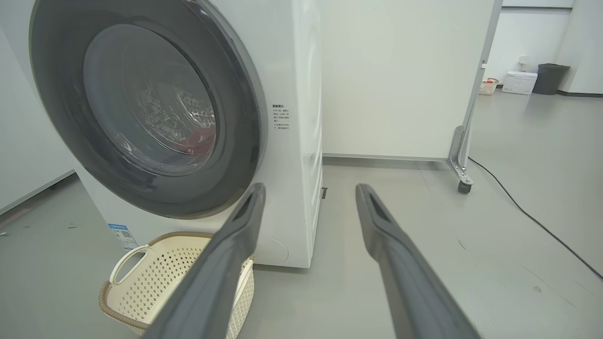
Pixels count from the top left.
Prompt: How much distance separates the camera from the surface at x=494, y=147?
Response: 118.5 cm.

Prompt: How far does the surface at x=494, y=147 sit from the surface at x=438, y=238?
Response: About 87.6 cm.

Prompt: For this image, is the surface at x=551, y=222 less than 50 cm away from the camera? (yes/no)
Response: no

